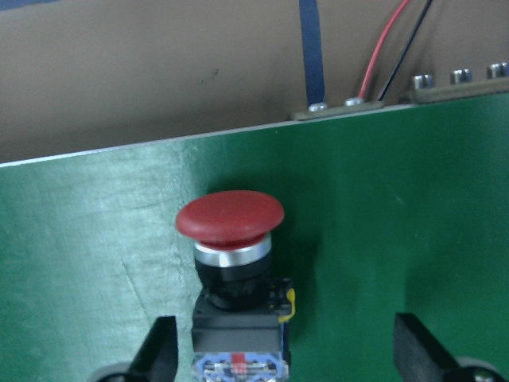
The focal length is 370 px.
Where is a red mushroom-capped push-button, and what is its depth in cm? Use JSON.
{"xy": [225, 220], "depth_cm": 13.1}
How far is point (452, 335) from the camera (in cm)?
16.0
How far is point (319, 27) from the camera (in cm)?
20.3
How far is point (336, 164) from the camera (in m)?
0.15
